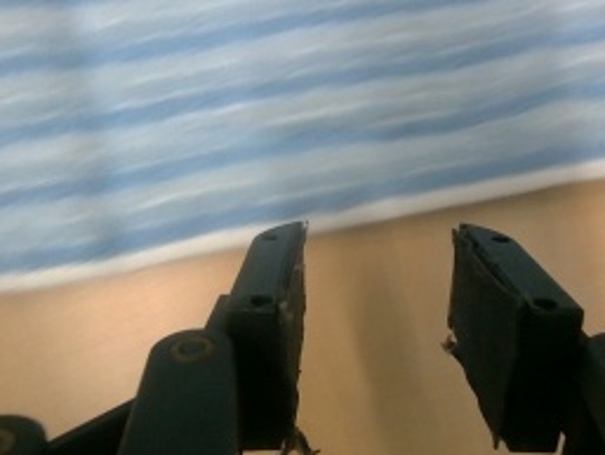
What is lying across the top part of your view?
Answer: It looks like a striped blue and white cloth, possibly a towel.
What is the distance between the camera and the cloth seen at [278, 104] in cm?
Answer: 16.8 centimeters.
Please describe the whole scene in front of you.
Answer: A light blue and white striped cloth is spread over a tan, smooth surface, with its pale edge running across the view at a slight slant. My dark gripper fingers are open in the foreground, with nothing held between them.
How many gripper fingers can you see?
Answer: I can see two gripper fingers.
